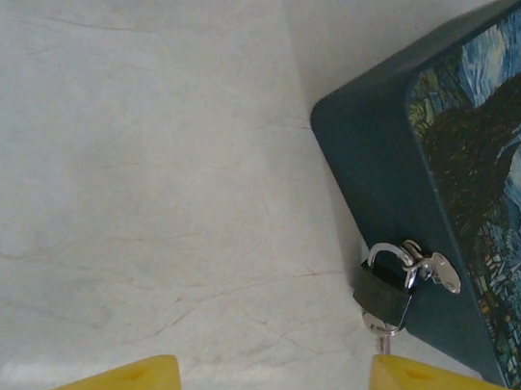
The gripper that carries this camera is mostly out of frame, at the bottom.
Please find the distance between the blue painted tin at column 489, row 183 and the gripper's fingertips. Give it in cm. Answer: approx. 11.9 cm
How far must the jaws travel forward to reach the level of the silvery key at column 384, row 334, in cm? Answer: approx. 10.9 cm
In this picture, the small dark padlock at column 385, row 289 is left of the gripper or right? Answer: right
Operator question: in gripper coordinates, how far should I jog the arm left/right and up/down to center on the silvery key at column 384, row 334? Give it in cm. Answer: 6.7 cm to the right / 8.3 cm down
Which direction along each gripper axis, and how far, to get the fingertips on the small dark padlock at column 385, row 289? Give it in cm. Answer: 5.9 cm to the right / 4.2 cm down / 9.7 cm forward
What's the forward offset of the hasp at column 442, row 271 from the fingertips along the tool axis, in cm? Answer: approx. 7.4 cm
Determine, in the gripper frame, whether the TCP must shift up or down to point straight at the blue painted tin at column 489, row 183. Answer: up
